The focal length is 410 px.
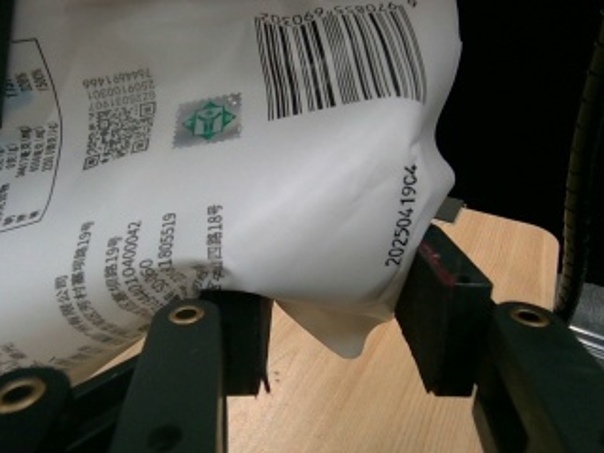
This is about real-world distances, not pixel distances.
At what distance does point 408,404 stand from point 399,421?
0.039 ft

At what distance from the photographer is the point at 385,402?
0.723 feet

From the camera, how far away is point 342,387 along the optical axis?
22.7 centimetres

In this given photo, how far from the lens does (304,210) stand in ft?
0.234

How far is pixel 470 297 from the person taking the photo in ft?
0.230

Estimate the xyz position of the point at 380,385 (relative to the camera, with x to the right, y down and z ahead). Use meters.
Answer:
(0.044, 0.089, 0.229)

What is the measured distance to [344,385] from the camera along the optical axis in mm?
229

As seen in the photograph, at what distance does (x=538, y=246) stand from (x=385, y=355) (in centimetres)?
18.3

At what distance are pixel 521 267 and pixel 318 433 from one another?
21.0 cm

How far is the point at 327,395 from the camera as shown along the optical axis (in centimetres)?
22.4

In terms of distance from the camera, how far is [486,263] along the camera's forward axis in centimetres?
32.1

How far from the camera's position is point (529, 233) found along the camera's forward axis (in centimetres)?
35.6

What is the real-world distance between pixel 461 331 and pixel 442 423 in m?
0.167

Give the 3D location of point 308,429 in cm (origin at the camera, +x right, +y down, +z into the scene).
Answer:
(0.3, 10.3, 20.7)

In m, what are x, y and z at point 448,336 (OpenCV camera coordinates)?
(0.026, 0.019, 0.072)

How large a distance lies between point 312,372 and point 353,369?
2.4cm

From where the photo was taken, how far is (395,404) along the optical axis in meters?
0.219

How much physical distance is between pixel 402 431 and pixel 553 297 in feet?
0.522
